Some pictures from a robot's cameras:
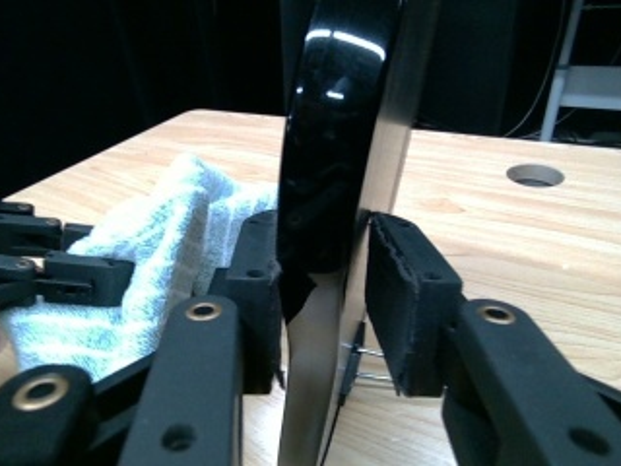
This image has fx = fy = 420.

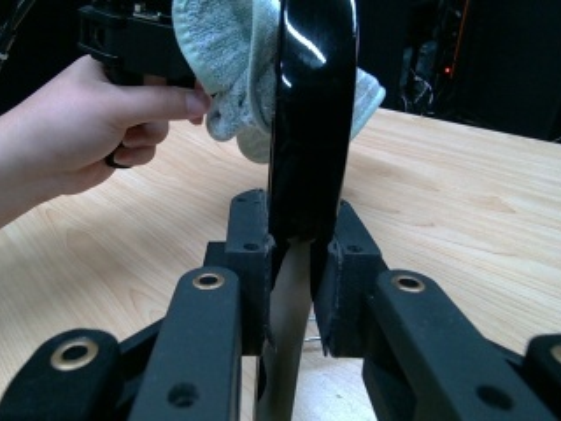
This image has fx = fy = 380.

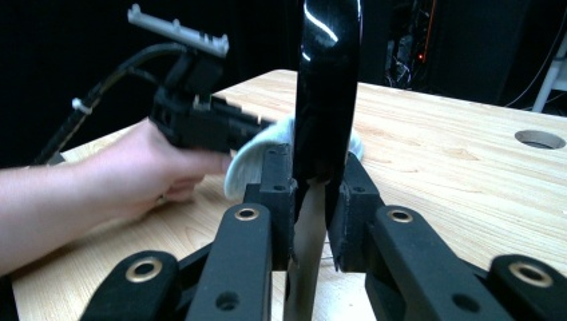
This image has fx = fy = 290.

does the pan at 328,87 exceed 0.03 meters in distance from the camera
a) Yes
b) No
a
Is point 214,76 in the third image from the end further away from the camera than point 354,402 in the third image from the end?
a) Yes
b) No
a
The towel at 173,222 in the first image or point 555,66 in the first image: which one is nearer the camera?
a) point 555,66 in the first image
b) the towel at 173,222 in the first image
b
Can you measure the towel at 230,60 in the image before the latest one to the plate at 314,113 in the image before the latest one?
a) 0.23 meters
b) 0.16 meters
b
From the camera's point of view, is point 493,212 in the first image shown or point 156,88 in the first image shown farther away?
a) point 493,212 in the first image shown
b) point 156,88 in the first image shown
b
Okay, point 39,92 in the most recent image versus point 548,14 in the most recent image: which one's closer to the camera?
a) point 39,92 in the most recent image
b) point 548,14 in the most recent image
a
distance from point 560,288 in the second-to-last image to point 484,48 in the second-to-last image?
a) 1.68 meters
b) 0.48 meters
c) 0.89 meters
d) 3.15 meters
a
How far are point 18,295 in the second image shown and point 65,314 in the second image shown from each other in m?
0.05 meters
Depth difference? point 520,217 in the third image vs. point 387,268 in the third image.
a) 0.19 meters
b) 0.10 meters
a
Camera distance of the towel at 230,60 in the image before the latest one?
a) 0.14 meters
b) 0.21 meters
b
